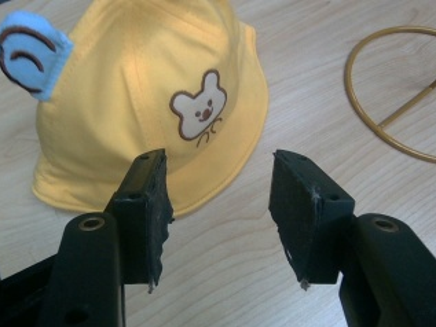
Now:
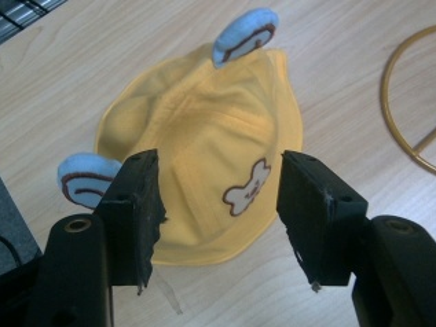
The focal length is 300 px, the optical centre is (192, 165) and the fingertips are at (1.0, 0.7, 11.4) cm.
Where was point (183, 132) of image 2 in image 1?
[135, 30]
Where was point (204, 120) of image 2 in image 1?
[158, 21]
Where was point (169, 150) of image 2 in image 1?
[118, 45]
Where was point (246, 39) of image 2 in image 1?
out of view
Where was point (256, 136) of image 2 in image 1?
[209, 44]
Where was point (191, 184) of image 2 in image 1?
[138, 84]
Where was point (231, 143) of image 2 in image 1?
[184, 49]
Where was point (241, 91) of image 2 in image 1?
out of view
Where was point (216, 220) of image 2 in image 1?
[163, 132]
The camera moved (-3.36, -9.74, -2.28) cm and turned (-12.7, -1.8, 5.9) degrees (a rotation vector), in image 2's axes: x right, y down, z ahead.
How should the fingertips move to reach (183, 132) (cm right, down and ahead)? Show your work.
Same point in image 1: (135, 30)
Lens distortion: small
Without the rotation = (135, 30) rotated by (12.7, 1.8, -5.9) degrees = (119, -52)
Parallax in y = -52 - 132 = -184 px
Pixels from centre = -52 - 165 = -217 px
Depth = (focal length * move down - pixels from centre * move ahead) / parallax = (300 * (-9.74) - (-217) * (-2.28)) / (-184) = (-2922 - 494.76) / (-184) = -3416.76 / (-184) = 18.6 cm
Right of the camera = (x - centre x) * depth / focal length = (183 - 192) * 18.6 / 300 = -0.6 cm
Down from the camera = (y - centre y) * depth / focal length = (132 - 165) * 18.6 / 300 = -2.0 cm
From the fingertips = (right, down, depth) - fingertips = (-0.6, -2.0, 18.6) - (1.0, 0.7, 11.4) = (-1.6, -2.7, 7.2) cm
Between the fingers? no
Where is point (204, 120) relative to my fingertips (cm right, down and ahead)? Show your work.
Same point in image 1: (158, 21)
Lens distortion: small
Without the rotation = (158, 21) rotated by (12.7, 1.8, -5.9) degrees = (143, -67)
Parallax in y = -67 - 120 = -187 px
Pixels from centre = -67 - 165 = -232 px
Depth = (focal length * move down - pixels from centre * move ahead) / parallax = (300 * (-9.74) - (-232) * (-2.28)) / (-187) = (-2922 - 528.96) / (-187) = -3450.96 / (-187) = 18.5 cm
Right of the camera = (x - centre x) * depth / focal length = (204 - 192) * 18.5 / 300 = 0.7 cm
Down from the camera = (y - centre y) * depth / focal length = (120 - 165) * 18.5 / 300 = -2.8 cm
From the fingertips = (right, down, depth) - fingertips = (0.7, -2.8, 18.5) - (1.0, 0.7, 11.4) = (-0.3, -3.5, 7.1) cm
Between the fingers? no
